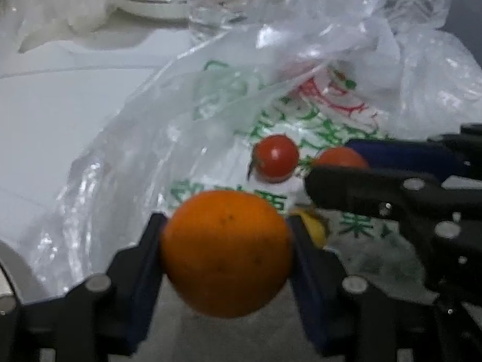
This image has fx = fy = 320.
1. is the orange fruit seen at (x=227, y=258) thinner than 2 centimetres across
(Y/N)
N
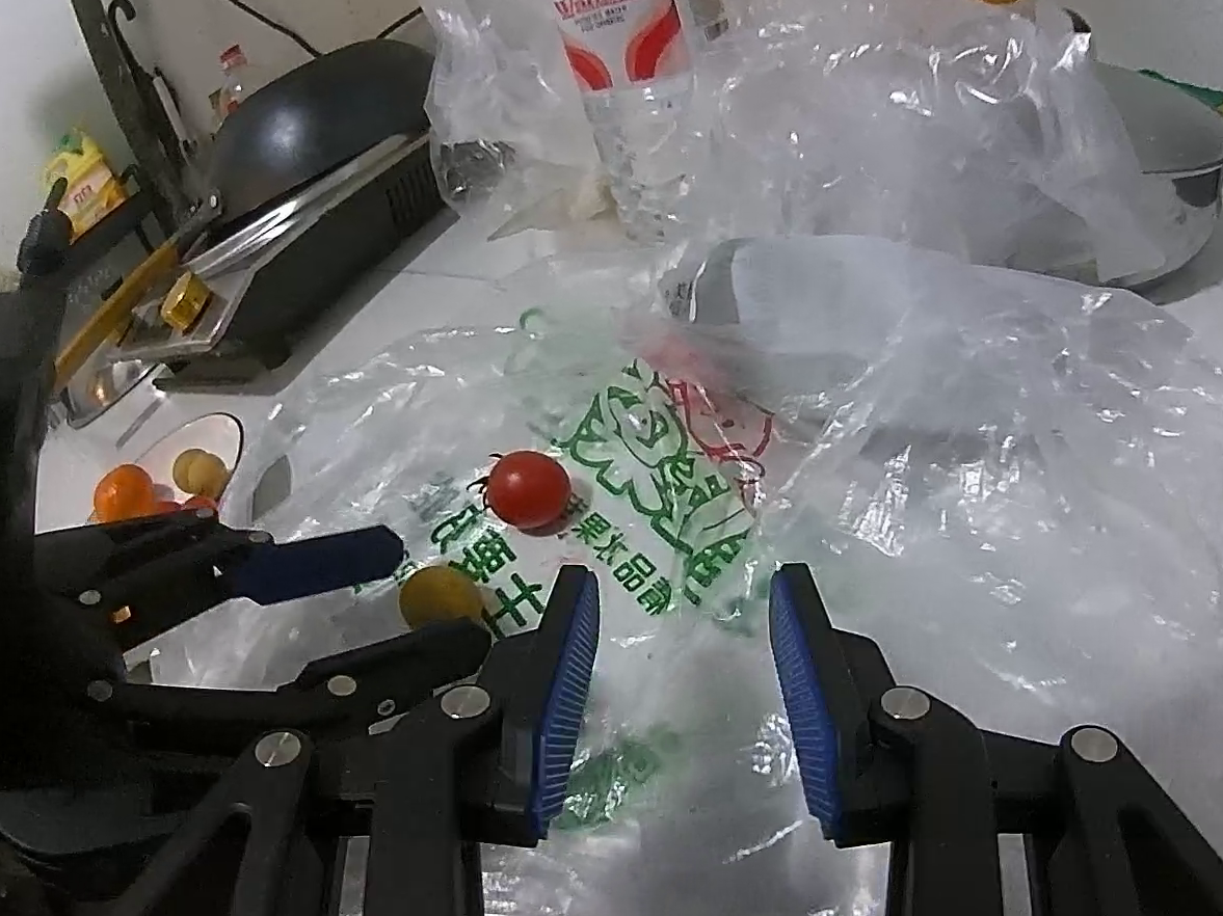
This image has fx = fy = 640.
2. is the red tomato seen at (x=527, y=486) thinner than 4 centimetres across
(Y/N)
Y
